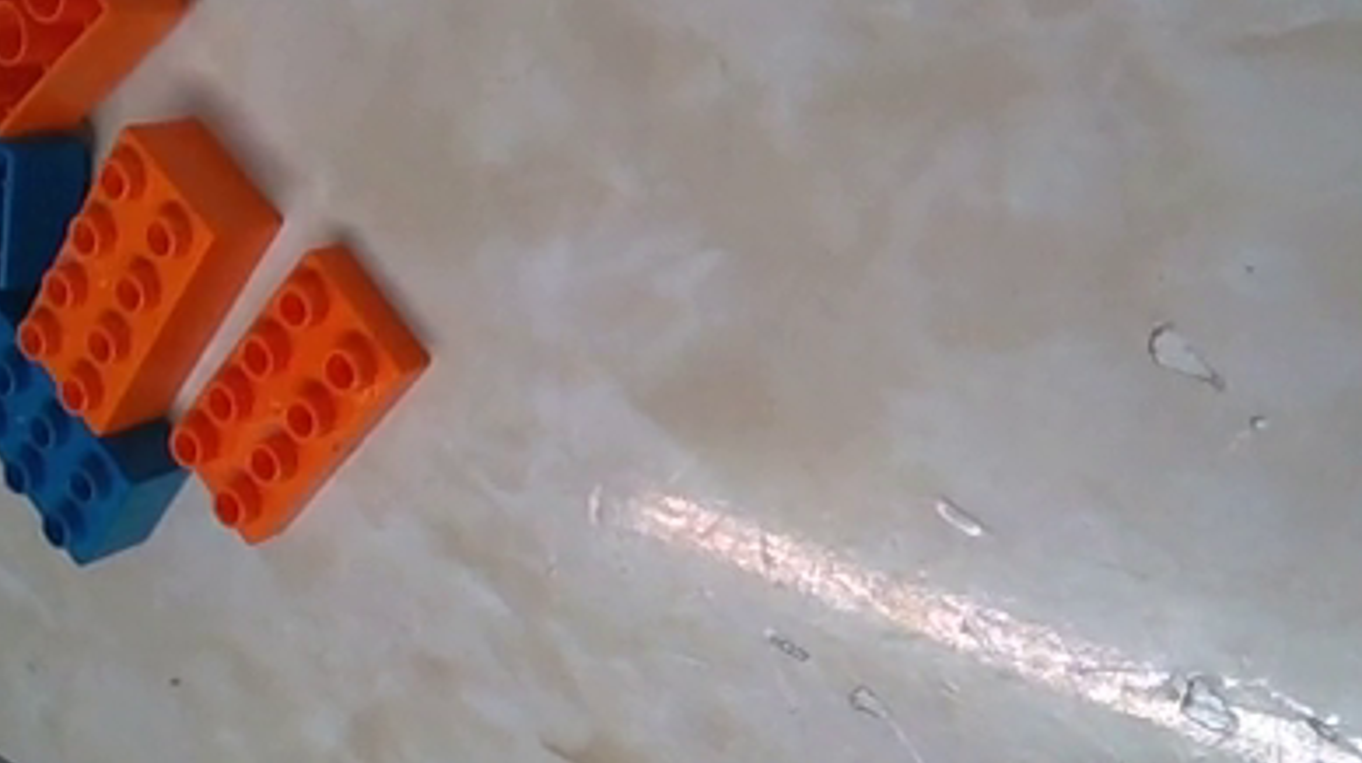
- Can you confirm whether the orange lego located at column 330, row 358 is narrower than 1.9in? Write 1 for yes and 0 for no.
- 1
- Would moving the orange lego located at column 330, row 358 left or right bring it to the horizontal centre of the image?
- right
